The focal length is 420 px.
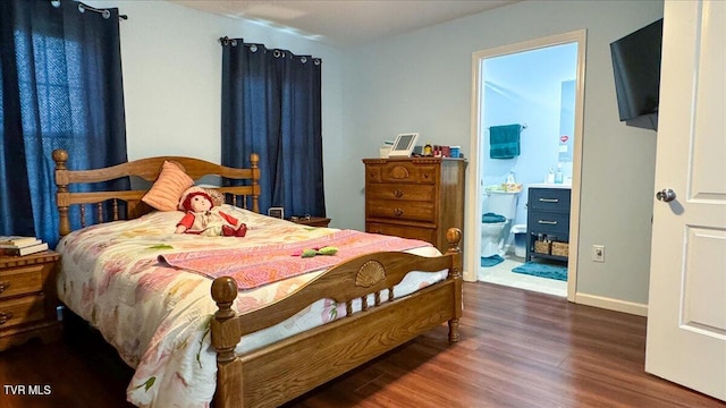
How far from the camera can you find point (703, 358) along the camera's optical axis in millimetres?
1915

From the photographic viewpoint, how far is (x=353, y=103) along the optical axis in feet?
15.4

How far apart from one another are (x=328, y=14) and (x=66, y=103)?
6.90 feet

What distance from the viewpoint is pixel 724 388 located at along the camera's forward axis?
1854mm

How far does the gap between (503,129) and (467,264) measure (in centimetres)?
216

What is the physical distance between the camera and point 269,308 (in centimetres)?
151

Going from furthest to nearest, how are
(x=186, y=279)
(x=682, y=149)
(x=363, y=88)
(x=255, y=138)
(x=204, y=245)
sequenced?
(x=363, y=88) > (x=255, y=138) > (x=204, y=245) > (x=682, y=149) > (x=186, y=279)

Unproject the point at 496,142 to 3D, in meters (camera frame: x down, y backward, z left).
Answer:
(-0.79, -5.30, -1.69)

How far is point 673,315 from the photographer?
201 cm

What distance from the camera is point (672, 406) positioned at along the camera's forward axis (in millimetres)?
1840

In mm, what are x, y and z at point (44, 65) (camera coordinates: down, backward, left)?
(-908, -2727, 2079)

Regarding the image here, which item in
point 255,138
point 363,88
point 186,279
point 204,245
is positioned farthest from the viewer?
point 363,88

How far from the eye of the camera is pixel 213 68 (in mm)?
3613

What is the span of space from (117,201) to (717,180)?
3.59 m

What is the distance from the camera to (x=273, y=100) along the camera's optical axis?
3.94 metres

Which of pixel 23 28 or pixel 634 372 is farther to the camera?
pixel 23 28

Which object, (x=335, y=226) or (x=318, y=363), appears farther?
(x=335, y=226)

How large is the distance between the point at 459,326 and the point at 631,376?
3.22 feet

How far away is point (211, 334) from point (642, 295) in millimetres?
2947

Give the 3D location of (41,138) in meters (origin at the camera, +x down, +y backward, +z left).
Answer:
(-0.42, -2.72, 2.09)

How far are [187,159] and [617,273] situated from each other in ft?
11.2

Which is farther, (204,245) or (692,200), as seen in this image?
(204,245)

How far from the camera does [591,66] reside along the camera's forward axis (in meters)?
3.09
